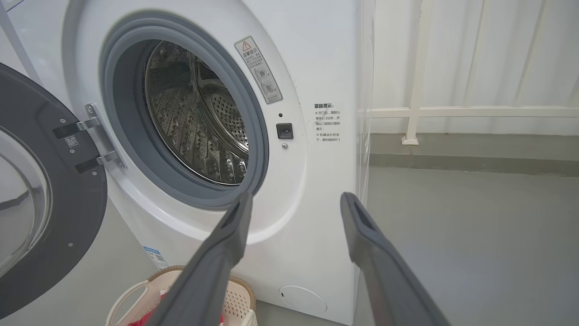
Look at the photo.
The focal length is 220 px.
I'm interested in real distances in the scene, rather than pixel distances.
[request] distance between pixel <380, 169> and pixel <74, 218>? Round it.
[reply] 98 centimeters
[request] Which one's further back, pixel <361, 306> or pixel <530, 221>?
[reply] Pixel <530, 221>
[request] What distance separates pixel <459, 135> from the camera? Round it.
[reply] 95 centimeters
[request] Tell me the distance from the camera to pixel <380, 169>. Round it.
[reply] 95 centimeters
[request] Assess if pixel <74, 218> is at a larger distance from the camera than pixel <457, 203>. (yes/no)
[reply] No
